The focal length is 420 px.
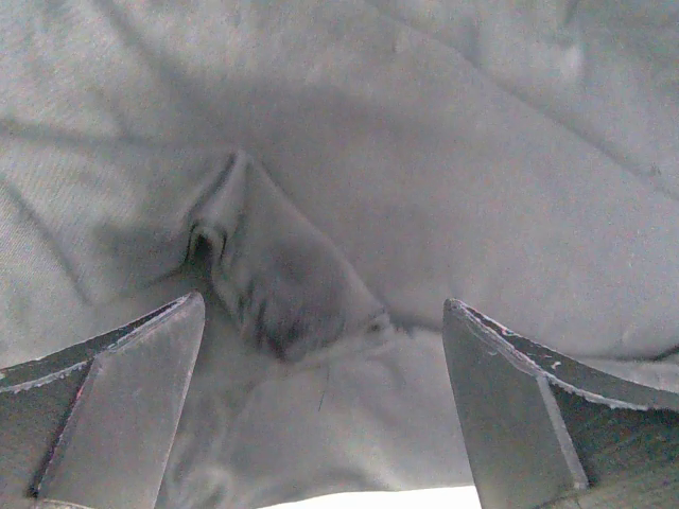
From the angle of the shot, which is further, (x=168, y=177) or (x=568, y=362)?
(x=168, y=177)

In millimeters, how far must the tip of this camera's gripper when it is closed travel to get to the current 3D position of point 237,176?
58

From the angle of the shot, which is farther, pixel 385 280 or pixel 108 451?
pixel 385 280

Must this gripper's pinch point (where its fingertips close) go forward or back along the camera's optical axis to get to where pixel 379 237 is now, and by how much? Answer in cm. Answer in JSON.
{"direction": "forward", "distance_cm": 3.7}

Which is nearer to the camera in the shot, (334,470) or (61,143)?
(61,143)

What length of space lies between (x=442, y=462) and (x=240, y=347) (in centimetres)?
15.7

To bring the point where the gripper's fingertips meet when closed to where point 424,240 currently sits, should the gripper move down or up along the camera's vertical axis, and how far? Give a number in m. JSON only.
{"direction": "up", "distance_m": 0.026}

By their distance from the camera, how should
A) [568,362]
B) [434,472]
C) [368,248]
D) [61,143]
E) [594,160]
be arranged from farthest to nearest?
[434,472]
[594,160]
[368,248]
[61,143]
[568,362]

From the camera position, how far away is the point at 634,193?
0.778 ft

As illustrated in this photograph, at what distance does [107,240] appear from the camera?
0.485ft

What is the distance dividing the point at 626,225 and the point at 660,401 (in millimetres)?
222

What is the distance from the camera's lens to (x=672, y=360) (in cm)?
31.1

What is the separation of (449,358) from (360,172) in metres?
0.082

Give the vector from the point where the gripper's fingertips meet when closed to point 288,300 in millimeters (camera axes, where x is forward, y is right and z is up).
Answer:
(31, -16, -1)

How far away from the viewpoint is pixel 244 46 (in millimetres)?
143

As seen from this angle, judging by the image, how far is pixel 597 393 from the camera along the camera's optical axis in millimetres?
68

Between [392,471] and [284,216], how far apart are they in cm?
16.7

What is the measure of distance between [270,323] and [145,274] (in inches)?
2.15

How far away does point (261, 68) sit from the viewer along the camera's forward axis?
0.147 meters

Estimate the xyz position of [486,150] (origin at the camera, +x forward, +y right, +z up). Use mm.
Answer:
(192, 69, 50)

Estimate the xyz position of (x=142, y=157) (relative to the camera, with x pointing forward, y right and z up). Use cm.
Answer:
(14.3, -6.8, 3.5)

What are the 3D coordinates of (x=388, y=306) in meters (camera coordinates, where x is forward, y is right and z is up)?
(0.201, 0.025, -0.024)

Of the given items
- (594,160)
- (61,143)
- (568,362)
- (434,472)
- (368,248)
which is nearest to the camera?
(568,362)

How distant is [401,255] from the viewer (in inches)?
7.63

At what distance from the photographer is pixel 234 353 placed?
18.0cm

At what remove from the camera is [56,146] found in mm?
133

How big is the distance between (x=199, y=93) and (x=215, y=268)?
2.54 inches
